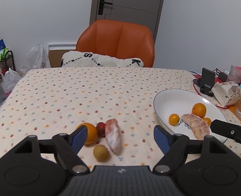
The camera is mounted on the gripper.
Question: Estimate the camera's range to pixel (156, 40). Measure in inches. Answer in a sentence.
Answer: Relative to the camera, pixel (156, 40) sits at a depth of 69.1 inches.

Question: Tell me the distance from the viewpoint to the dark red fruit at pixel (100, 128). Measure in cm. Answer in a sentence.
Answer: The dark red fruit at pixel (100, 128) is at a depth of 25.3 centimetres.

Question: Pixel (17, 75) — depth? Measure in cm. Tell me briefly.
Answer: The z-distance from the camera to pixel (17, 75) is 116.0 centimetres.

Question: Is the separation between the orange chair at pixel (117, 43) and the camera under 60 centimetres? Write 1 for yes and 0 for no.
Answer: 0

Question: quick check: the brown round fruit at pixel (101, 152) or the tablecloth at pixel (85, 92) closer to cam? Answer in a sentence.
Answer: Of the brown round fruit at pixel (101, 152) and the tablecloth at pixel (85, 92), nearest the camera position is the brown round fruit.

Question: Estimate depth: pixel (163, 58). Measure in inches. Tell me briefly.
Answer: In camera coordinates, pixel (163, 58) has a depth of 64.8 inches.

